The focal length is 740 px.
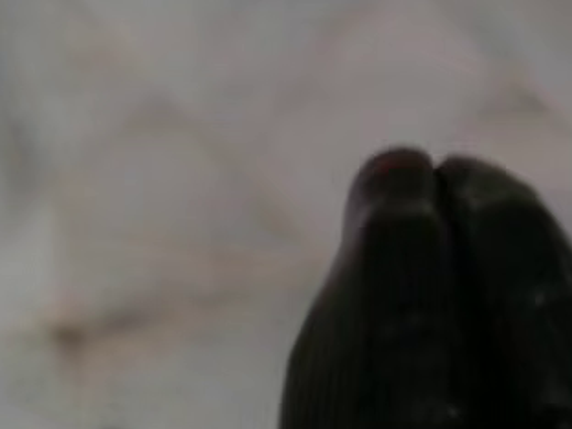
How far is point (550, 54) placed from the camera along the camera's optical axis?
74.2 cm

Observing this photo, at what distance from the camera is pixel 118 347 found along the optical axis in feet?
2.402

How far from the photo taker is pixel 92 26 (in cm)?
81.9

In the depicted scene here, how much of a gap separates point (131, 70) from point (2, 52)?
152mm

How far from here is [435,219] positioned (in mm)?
72

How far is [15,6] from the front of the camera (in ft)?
2.759

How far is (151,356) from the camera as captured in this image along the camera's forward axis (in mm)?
722

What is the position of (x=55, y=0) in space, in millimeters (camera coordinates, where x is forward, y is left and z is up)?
(831, 254, 238)

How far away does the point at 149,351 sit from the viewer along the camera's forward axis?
28.49 inches

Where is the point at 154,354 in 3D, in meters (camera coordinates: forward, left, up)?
(0.721, 0.119, -0.128)

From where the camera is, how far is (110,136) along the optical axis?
2.622 feet

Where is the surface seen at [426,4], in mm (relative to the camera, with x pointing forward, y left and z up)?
(764, -150, 223)

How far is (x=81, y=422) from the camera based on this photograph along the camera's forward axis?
726 millimetres
